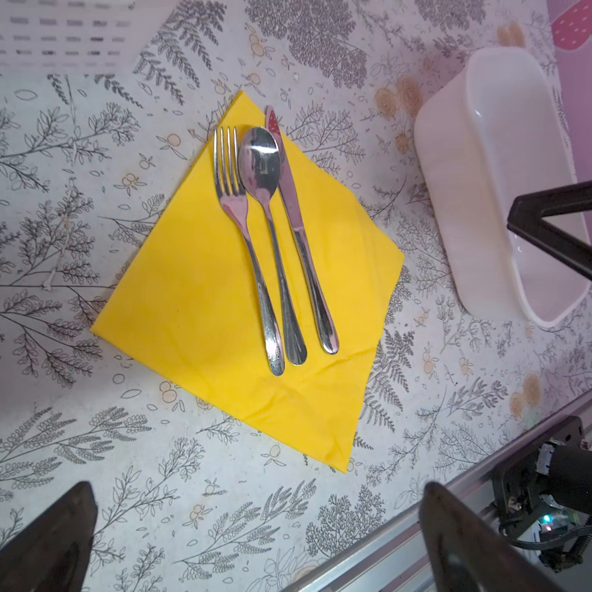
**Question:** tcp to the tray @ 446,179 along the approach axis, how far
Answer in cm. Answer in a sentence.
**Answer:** The axial distance from the jaws to the tray @ 446,179 is 26.2 cm.

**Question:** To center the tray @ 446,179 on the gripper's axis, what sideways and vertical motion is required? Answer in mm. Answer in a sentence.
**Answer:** The sideways and vertical offset from the gripper's axis to the tray @ 446,179 is 178 mm right and 52 mm up.

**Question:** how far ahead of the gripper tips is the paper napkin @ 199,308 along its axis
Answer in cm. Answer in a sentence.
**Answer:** The axial distance from the jaws to the paper napkin @ 199,308 is 13.7 cm.

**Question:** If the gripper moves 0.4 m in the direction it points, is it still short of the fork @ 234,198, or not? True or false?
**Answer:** false

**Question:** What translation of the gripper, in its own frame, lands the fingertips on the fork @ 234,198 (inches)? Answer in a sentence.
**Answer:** In the gripper's frame, the offset from the fingertips to the fork @ 234,198 is 0.6 in left, 1.9 in up and 7.3 in forward.

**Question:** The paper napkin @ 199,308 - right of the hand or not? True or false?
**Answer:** false

